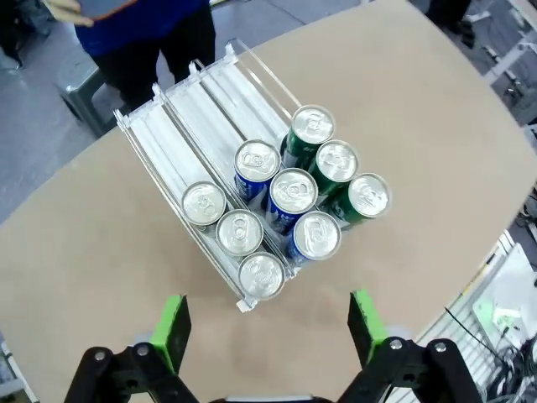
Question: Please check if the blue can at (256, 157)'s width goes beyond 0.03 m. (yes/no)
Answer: yes

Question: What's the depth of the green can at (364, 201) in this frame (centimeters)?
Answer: Close to 32.4 cm.

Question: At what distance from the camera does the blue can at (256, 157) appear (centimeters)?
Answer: It's roughly 33.1 cm from the lens.

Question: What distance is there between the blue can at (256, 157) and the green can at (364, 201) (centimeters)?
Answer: Around 12.9 cm.

